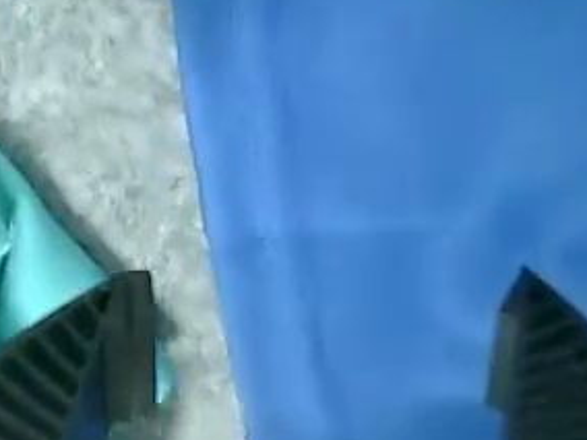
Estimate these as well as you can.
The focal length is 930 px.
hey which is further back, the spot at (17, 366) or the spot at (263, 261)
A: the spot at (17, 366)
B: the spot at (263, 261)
B
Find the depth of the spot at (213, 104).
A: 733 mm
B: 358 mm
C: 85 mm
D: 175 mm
D
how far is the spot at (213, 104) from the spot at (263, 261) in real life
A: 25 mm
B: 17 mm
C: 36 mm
C
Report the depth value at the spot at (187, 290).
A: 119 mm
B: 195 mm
B
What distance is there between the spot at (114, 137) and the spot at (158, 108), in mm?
10 mm
